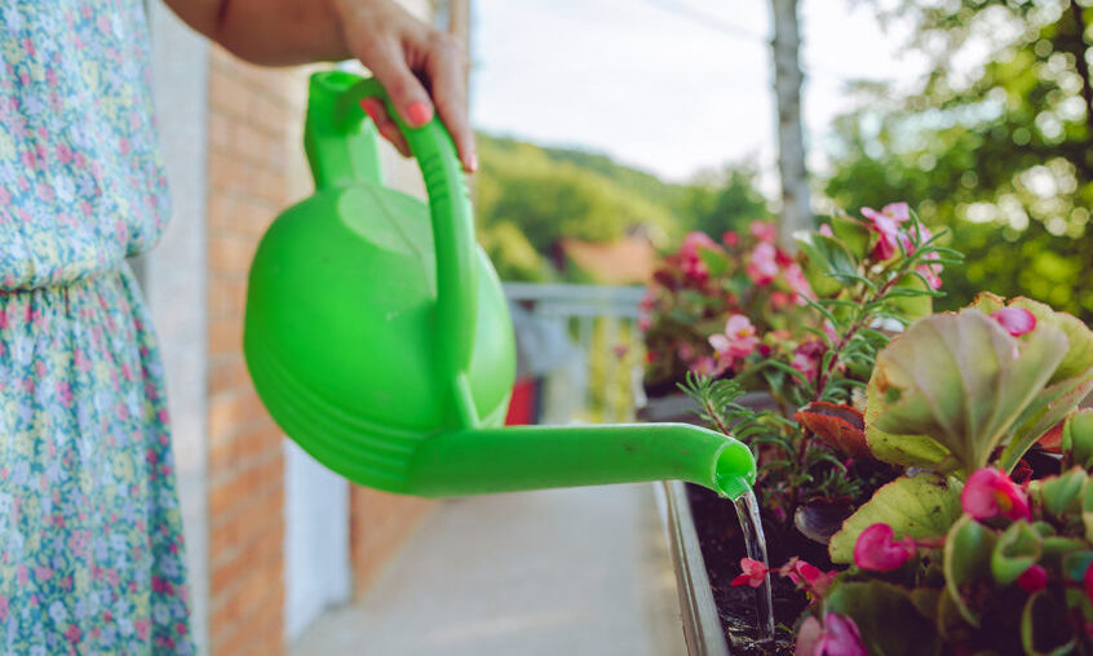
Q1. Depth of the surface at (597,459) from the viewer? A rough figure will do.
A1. 0.66 meters

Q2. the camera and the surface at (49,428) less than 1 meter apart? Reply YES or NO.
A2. YES

